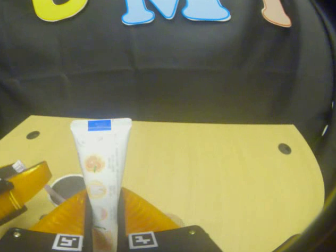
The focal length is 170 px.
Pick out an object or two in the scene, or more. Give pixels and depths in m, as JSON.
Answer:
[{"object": "toothpaste", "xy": [101, 160], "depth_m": 0.097}]

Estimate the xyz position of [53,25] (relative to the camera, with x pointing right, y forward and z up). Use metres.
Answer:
(-0.418, 0.463, 0.476)

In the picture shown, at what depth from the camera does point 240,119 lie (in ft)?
2.005

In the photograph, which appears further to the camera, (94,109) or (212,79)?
(94,109)

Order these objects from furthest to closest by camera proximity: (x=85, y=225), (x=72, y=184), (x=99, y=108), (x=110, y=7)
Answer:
(x=99, y=108) > (x=110, y=7) > (x=72, y=184) > (x=85, y=225)

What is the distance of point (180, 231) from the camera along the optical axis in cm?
7.7

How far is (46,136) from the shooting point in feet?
1.546

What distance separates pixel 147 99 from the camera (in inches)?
24.90

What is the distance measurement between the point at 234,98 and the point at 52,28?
768 mm

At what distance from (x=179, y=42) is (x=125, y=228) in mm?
567

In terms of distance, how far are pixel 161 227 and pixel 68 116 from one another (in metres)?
0.775

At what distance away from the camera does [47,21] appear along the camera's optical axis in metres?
0.445

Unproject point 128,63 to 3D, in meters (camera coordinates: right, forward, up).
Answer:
(-0.129, 0.564, 0.254)

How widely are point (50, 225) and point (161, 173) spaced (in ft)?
1.085

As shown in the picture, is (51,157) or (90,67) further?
(90,67)

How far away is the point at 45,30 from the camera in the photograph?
467 mm

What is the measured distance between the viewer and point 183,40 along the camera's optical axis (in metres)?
0.499

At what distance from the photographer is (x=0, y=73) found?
53.6 cm
